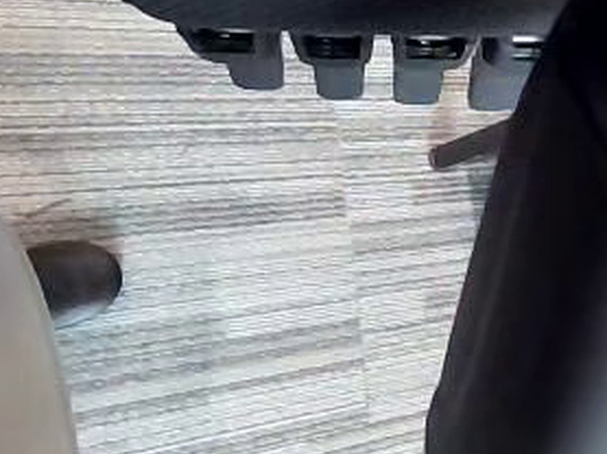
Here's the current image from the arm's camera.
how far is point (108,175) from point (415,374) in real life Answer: About 0.342 m
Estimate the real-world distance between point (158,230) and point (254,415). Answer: About 0.185 m
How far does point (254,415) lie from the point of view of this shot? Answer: About 0.602 m
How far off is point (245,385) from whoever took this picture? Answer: About 0.599 m
